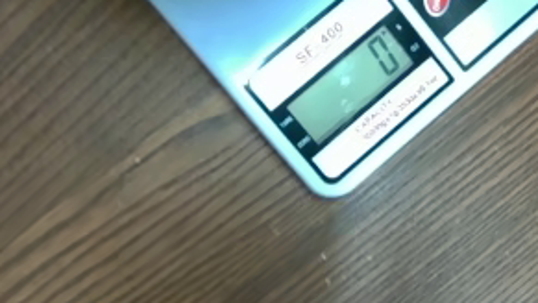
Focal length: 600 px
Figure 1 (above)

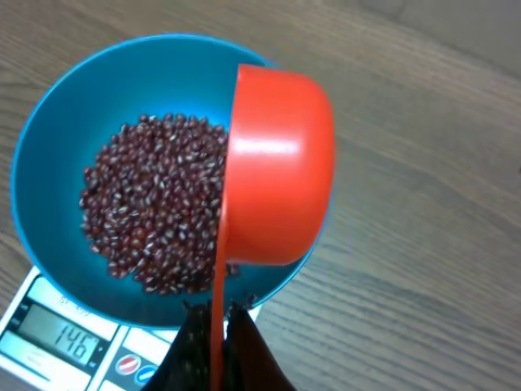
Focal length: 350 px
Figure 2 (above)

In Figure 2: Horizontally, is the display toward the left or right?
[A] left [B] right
[A]
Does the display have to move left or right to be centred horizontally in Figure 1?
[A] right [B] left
[B]
